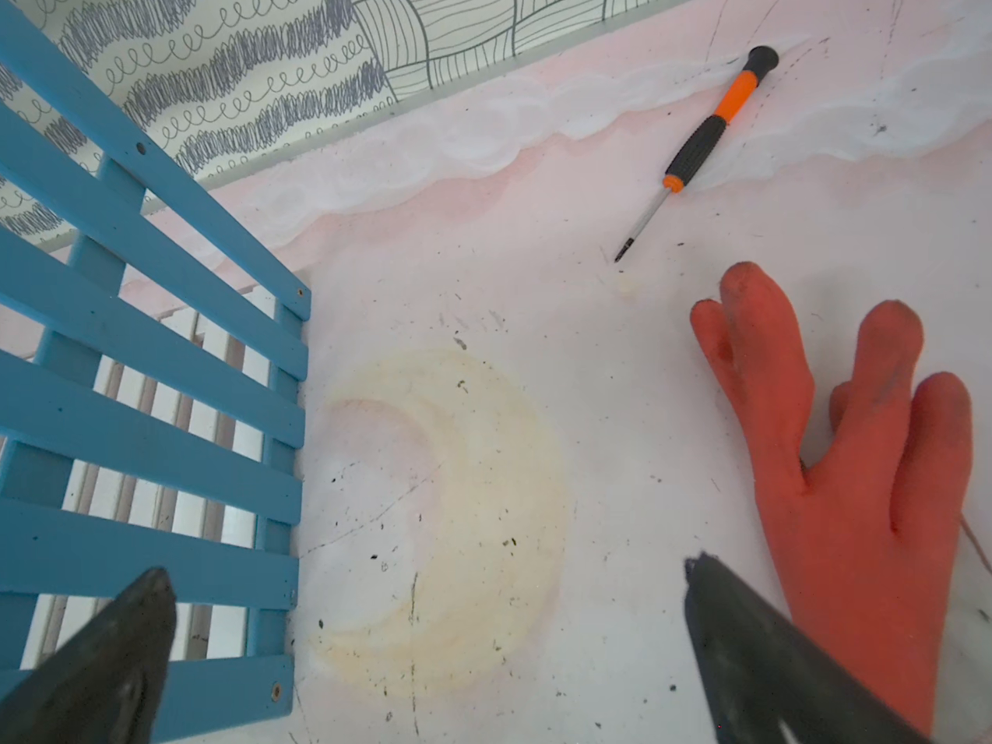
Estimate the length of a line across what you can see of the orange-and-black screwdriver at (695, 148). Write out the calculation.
True size ≈ 14.2 cm
Edges: (614, 258), (770, 48)
Size in pixels = √((770 - 614)² + (258 - 48)²) = 262 px
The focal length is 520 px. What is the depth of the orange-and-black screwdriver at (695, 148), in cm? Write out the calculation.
Distance from the camera = focal length · true size / size in pixels = 520 · 14.2 / 262 = 28.2 cm
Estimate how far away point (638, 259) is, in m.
0.275
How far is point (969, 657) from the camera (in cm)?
16.1
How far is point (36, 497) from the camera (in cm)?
16.1
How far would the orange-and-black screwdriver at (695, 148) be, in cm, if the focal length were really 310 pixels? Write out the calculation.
Distance from the camera = focal length · true size / size in pixels = 310 · 14.2 / 262 = 16.8 cm
